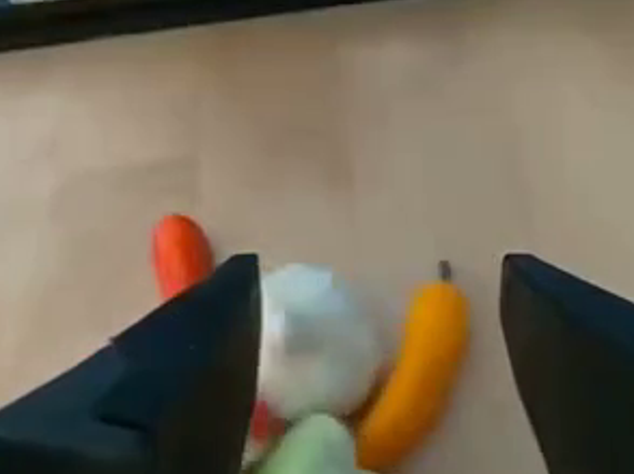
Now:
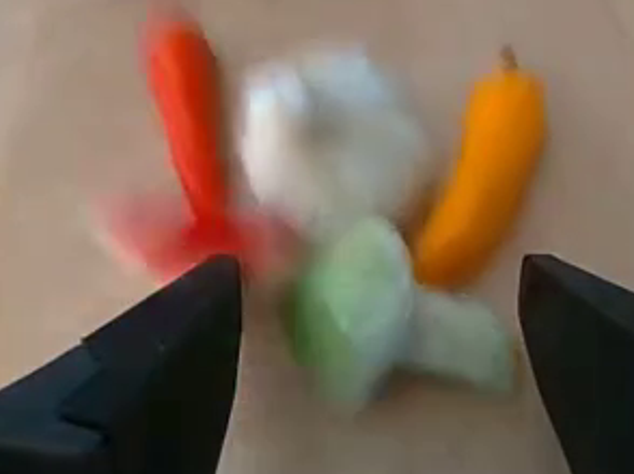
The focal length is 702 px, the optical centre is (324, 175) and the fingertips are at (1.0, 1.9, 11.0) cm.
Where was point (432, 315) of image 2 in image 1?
out of view
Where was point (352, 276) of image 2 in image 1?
[304, 466]
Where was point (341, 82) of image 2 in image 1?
[311, 299]
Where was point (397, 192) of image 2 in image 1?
[348, 390]
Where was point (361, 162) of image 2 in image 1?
[320, 364]
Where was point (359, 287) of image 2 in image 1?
[316, 473]
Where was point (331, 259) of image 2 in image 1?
[287, 451]
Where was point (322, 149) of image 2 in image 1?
[294, 356]
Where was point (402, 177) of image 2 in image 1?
[352, 377]
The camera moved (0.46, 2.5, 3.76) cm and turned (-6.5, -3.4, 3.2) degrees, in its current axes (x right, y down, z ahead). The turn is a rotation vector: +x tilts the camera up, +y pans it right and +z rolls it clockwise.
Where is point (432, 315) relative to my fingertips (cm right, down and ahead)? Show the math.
Match in image 1: out of view, so can't triangulate
Depth ≈ 10.8 cm
Right of the camera = (x - centre x) · depth / focal length = (432 - 324) · 10.8 / 702 = 1.7 cm
Down from the camera = (y - centre y) · depth / focal length = (315 - 175) · 10.8 / 702 = 2.2 cm
From the fingertips = (right, down, depth) - fingertips = (1.7, 2.2, 10.8) - (1.0, 1.9, 11.0) = (0.7, 0.3, -0.2) cm
Between the fingers? yes
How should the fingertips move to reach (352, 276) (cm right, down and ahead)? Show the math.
Match in image 1: (304, 466)
Lens distortion: small
Without the rotation = (304, 466) rotated by (6.5, 3.4, -3.2) degrees = (359, 376)
Parallax in y = 376 - 276 = 100 px
Pixels from centre = 376 - 175 = 201 px
Depth = (focal length · move down - pixels from centre · move ahead) / parallax = (702 · 2.5 - 201 · 3.76) / 100 = (1755 - 755.76) / 100 = 999.24 / 100 = 10.0 cm
Right of the camera = (x - centre x) · depth / focal length = (352 - 324) · 10.0 / 702 = 0.4 cm
Down from the camera = (y - centre y) · depth / focal length = (276 - 175) · 10.0 / 702 = 1.4 cm
From the fingertips = (right, down, depth) - fingertips = (0.4, 1.4, 10.0) - (1.0, 1.9, 11.0) = (-0.6, -0.5, -1.0) cm
Between the fingers? yes
